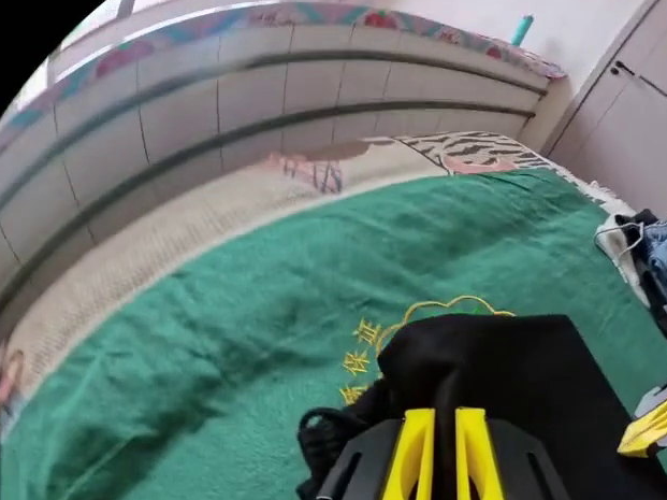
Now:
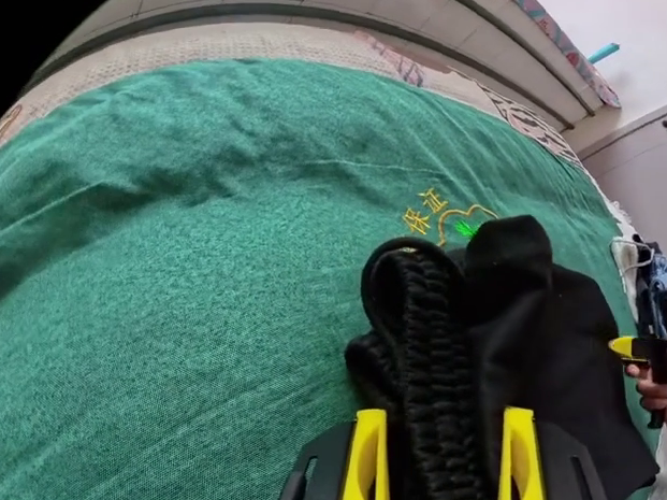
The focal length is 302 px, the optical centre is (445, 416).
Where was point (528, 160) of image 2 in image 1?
[468, 208]
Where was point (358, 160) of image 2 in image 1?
[292, 334]
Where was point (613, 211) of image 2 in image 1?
[593, 193]
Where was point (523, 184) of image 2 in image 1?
[466, 240]
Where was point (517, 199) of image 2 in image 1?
[462, 263]
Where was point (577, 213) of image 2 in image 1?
[544, 226]
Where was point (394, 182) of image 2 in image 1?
[329, 335]
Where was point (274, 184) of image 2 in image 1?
[240, 390]
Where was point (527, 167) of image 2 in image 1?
[468, 217]
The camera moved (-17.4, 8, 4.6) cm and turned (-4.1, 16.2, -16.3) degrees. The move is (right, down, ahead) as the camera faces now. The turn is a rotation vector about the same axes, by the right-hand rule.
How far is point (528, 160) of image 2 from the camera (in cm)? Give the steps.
Match in image 1: (468, 208)
Lens distortion: too large to triangulate
Estimated depth ≈ 56.3 cm
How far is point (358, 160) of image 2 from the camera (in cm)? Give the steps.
Match in image 1: (292, 334)
Lens distortion: too large to triangulate
Estimated depth ≈ 26.8 cm
